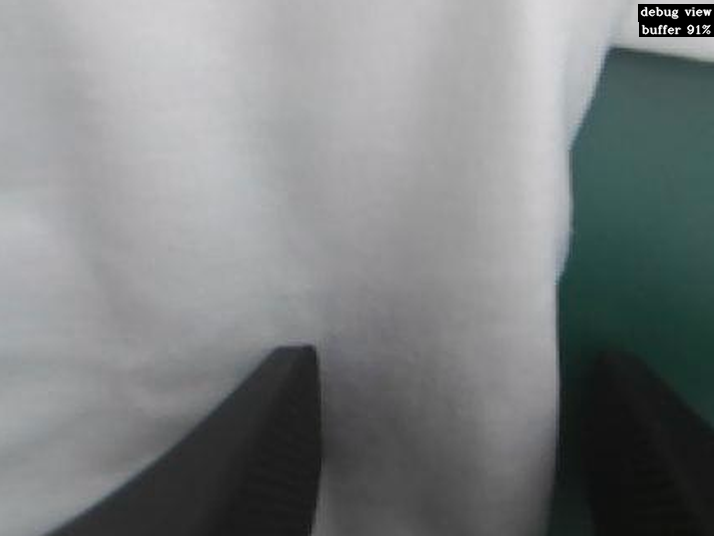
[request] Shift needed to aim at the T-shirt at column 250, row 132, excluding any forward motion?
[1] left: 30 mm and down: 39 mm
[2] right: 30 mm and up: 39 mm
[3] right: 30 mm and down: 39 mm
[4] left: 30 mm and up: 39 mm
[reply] [4] left: 30 mm and up: 39 mm
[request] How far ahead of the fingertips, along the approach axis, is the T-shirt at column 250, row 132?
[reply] 11 mm.
